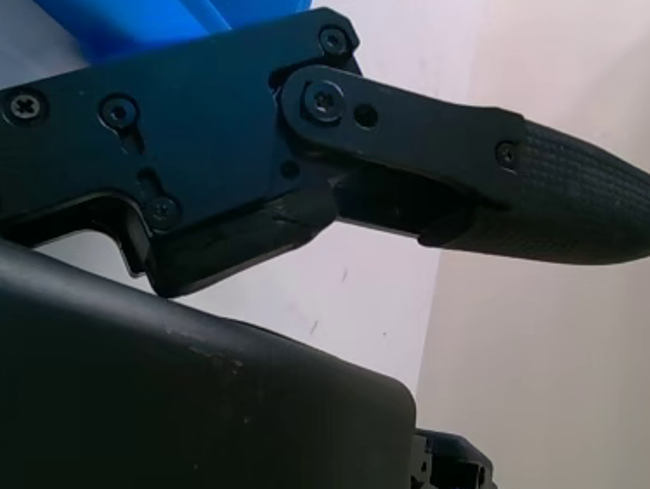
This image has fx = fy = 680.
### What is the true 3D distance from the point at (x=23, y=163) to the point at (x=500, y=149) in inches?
2.3 inches

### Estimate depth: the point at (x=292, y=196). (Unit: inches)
3.3 inches

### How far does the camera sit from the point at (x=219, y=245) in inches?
3.2 inches

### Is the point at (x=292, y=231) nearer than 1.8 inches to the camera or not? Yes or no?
no

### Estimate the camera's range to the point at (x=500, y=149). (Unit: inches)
3.5 inches

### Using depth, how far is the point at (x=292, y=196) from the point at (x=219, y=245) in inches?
0.4 inches

